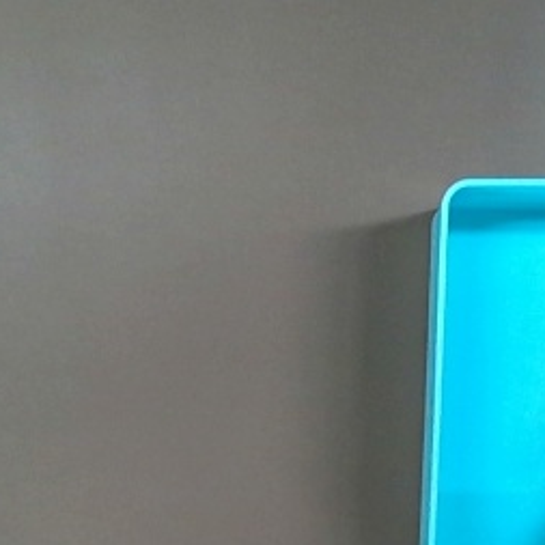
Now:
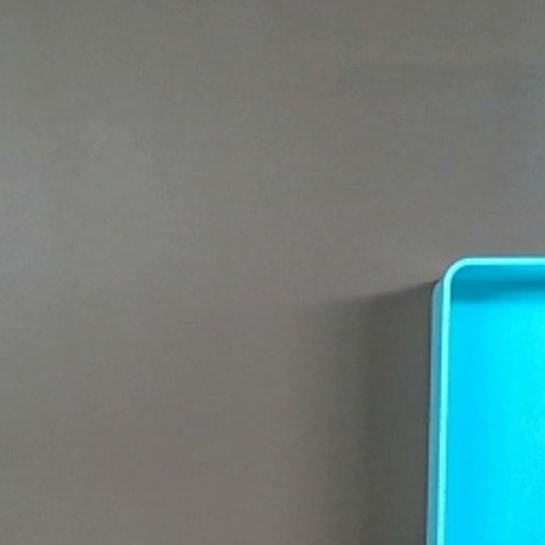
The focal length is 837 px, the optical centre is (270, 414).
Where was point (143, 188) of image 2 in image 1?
[138, 111]
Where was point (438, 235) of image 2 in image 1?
[439, 162]
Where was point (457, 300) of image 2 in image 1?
[456, 225]
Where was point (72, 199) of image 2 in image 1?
[66, 122]
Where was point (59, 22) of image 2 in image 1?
out of view
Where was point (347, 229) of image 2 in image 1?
[346, 155]
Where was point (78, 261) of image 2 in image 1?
[73, 187]
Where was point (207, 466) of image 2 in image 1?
[203, 396]
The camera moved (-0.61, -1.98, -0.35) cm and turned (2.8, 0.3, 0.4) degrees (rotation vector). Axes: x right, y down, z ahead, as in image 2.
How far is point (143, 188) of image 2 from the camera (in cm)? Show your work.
In image 1: (138, 111)
Lens distortion: small
With the camera's turn undone = (138, 111) rotated by (-2.8, -0.3, -0.4) degrees = (134, 157)
Parallax in y = 157 - 188 = -31 px
Pixels from centre = 157 - 414 = -257 px
Depth = (focal length × move down - pixels from centre × move ahead) / parallax = (837 × (-1.98) - (-257) × (-0.35)) / (-31) = (-1657.26 - 89.95) / (-31) = -1747.21 / (-31) = 56.4 cm
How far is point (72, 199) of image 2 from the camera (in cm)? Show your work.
In image 1: (66, 122)
Lens distortion: small
With the camera's turn undone = (66, 122) rotated by (-2.8, -0.3, -0.4) degrees = (63, 168)
Parallax in y = 168 - 199 = -31 px
Pixels from centre = 168 - 414 = -246 px
Depth = (focal length × move down - pixels from centre × move ahead) / parallax = (837 × (-1.98) - (-246) × (-0.35)) / (-31) = (-1657.26 - 86.1) / (-31) = -1743.36 / (-31) = 56.2 cm
